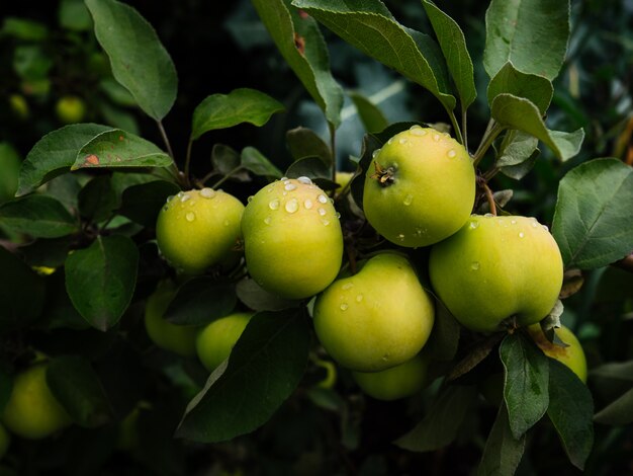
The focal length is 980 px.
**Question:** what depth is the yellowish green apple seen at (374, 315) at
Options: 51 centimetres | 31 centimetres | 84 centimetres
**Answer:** 51 centimetres

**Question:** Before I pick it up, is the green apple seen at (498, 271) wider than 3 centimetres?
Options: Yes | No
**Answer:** Yes

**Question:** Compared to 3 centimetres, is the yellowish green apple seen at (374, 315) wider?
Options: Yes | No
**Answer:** Yes

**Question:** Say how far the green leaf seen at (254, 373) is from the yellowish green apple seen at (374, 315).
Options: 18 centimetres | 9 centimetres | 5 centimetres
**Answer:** 9 centimetres

